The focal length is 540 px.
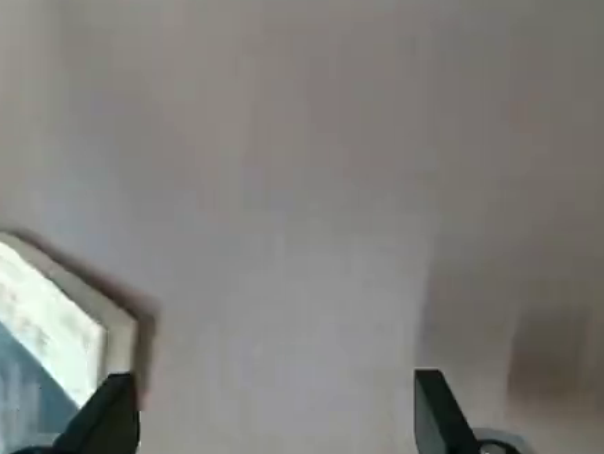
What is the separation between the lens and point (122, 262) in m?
0.29

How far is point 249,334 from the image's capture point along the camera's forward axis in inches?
8.98

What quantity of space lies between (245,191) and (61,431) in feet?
0.57

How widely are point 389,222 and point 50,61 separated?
26.7cm

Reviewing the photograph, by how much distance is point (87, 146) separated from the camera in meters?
0.31

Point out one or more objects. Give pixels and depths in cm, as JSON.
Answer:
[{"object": "dark book", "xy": [3, 342], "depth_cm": 34.2}]

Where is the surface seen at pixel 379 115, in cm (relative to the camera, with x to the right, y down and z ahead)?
(2.7, -4.0, 18.7)

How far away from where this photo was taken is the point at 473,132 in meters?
0.17

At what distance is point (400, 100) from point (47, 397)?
253 mm

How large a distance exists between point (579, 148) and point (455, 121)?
0.126 feet

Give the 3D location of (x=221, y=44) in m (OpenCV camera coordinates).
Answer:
(-0.036, -0.083, 0.238)

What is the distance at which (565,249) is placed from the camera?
0.15 meters

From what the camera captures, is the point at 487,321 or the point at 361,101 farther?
the point at 361,101

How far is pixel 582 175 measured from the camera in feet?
0.48

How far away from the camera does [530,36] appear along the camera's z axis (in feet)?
0.51

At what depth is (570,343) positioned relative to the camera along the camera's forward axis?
0.15 meters

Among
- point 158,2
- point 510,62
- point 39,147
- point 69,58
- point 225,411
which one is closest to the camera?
point 510,62

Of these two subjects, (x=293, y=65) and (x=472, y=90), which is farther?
(x=293, y=65)
